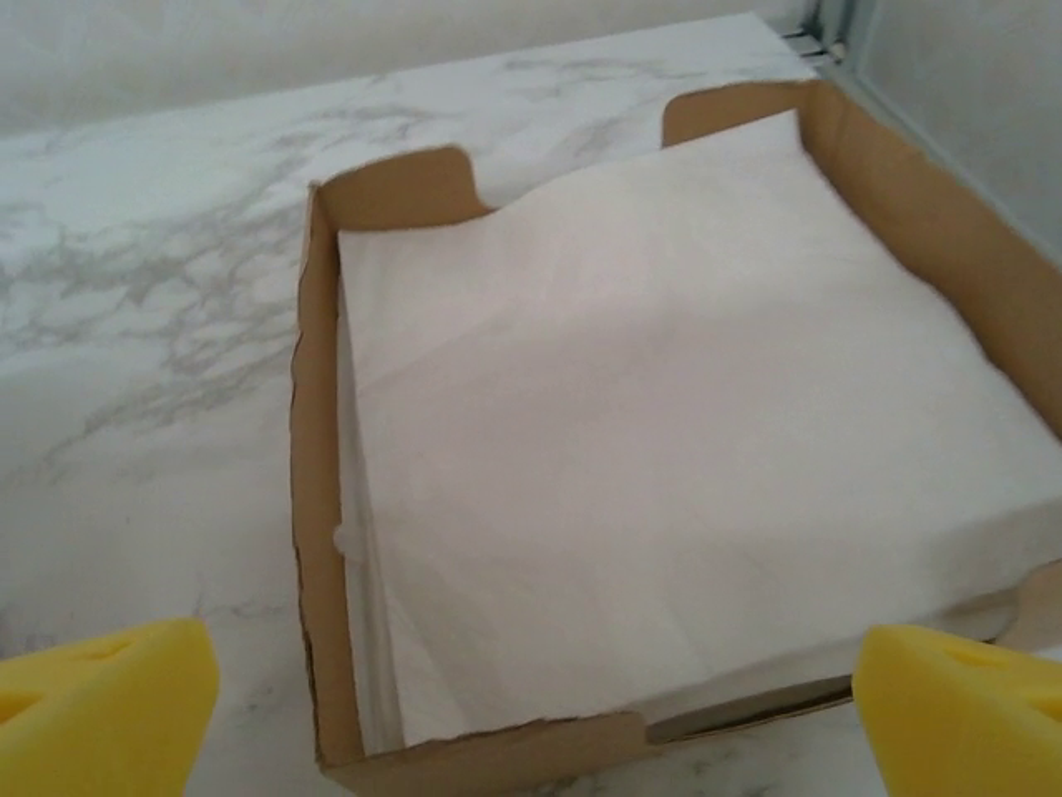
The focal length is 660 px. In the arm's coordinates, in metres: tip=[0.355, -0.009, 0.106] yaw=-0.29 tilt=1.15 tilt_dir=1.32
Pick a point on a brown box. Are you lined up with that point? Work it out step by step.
Brown box: pixel (935, 224)
Spot straight below the gripper: (552, 728)
Gap right in the picture ≈ 0.130 m
Gap up in the picture ≈ 0.155 m
Picture right, in the arm's axes = (cos(yaw), sin(yaw)) = (cos(-0.29), sin(-0.29)) = (0.958, -0.286)
Picture up, in the arm's axes = (-sin(yaw), cos(yaw)) = (0.286, 0.958)
Move = gap right · picture right + gap up · picture up = 0.130 · (0.958, -0.286) + 0.155 · (0.286, 0.958) = (0.169, 0.111) m
New position = tip + move = (0.355, -0.009) + (0.169, 0.111) = (0.524, 0.102) m
Distance to move = √(0.169² + 0.111²) = 0.202 m
Lined up (within 0.02 m)? 0.202 ≥ 0.02, so no
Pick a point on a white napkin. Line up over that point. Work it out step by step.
White napkin: pixel (684, 440)
Spot straight below the gripper: (552, 728)
Gap right in the picture ≈ 0.038 m
Gap up in the picture ≈ 0.083 m
Picture right, in the arm's axes = (cos(yaw), sin(yaw)) = (cos(-0.29), sin(-0.29)) = (0.958, -0.286)
Picture up, in the arm's axes = (-sin(yaw), cos(yaw)) = (0.286, 0.958)
Move = gap right · picture right + gap up · picture up = 0.038 · (0.958, -0.286) + 0.083 · (0.286, 0.958) = (0.060, 0.069) m
New position = tip + move = (0.355, -0.009) + (0.060, 0.069) = (0.415, 0.060) m
Distance to move = √(0.060² + 0.069²) = 0.091 m
Lined up to begin with (within 0.02 m)? 0.091 ≥ 0.02, so no
